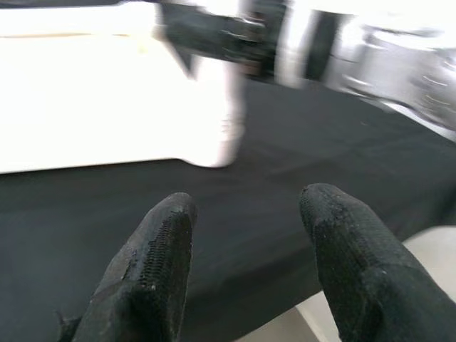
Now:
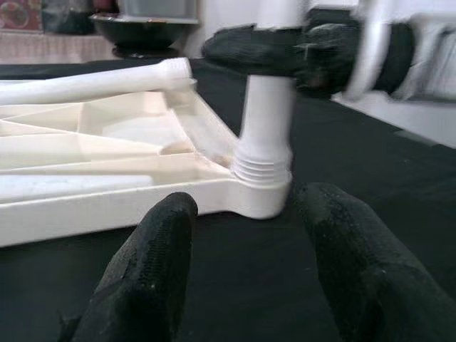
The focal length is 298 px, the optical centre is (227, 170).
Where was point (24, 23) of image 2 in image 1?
out of view
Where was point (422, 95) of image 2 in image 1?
moved
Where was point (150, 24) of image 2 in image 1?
out of view
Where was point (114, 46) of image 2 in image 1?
out of view
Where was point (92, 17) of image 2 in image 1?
out of view
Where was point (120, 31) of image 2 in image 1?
out of view
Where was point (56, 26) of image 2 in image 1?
out of view
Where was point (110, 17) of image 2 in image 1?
out of view
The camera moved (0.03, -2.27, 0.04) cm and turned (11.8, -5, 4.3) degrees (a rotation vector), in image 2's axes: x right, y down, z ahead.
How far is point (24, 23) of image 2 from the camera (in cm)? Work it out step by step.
Same point in image 1: out of view, so can't triangulate
Estimated depth ≈ 104.4 cm
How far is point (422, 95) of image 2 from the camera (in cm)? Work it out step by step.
Same point in image 1: it moved, so can't triangulate
Estimated depth ≈ 21.0 cm
